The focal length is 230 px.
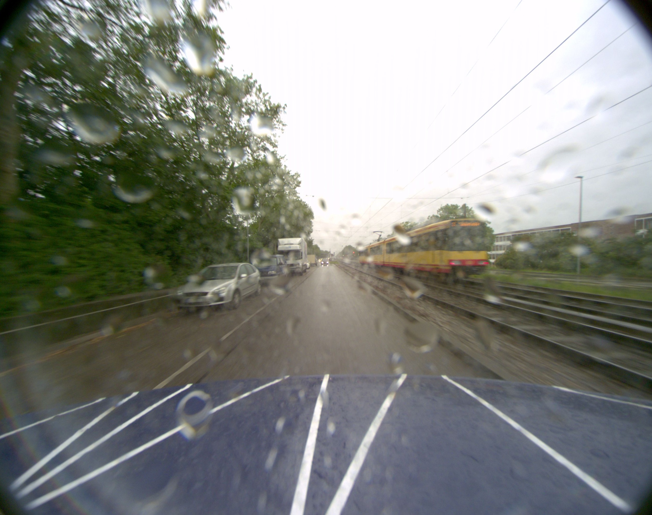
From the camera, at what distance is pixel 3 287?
5963mm

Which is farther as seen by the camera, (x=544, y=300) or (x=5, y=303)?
(x=544, y=300)

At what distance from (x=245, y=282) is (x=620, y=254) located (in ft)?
107

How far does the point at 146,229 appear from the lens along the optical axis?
10933mm

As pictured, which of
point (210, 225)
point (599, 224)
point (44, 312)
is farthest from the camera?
point (599, 224)

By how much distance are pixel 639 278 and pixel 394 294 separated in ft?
80.7

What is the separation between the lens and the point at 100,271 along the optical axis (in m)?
8.33

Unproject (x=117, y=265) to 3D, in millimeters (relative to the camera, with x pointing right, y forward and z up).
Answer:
(-8129, 8855, -220)

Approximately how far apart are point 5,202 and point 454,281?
689 inches

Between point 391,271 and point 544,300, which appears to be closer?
point 544,300

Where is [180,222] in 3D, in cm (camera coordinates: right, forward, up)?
(-847, 1326, 214)

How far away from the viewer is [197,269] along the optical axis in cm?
1489

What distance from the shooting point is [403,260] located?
1863cm

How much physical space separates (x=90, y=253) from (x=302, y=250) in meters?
16.3

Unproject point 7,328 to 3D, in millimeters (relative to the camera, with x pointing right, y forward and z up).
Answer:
(-8172, 5855, -1746)

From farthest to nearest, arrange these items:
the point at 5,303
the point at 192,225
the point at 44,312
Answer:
the point at 192,225 > the point at 44,312 > the point at 5,303

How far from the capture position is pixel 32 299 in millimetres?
6480

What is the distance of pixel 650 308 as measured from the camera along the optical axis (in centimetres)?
666

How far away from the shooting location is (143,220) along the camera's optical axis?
10.5 metres

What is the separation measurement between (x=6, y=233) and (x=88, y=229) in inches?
86.1

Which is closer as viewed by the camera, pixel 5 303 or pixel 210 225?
pixel 5 303

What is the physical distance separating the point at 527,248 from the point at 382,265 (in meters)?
31.2

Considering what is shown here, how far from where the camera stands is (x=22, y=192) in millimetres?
7784
